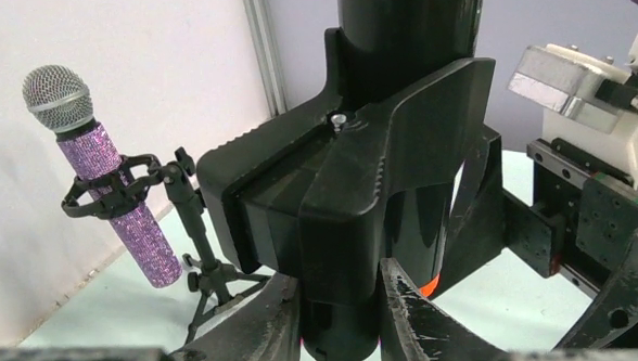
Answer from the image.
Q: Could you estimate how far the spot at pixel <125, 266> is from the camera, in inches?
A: Around 24.8in.
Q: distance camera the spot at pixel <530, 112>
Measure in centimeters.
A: Around 71.8cm.
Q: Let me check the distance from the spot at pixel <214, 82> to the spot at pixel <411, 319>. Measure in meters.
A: Around 0.767m.
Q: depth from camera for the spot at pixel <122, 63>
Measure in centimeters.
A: Around 64.7cm.
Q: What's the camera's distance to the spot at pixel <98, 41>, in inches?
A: Around 24.2in.
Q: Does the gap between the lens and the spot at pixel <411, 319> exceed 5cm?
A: Yep.
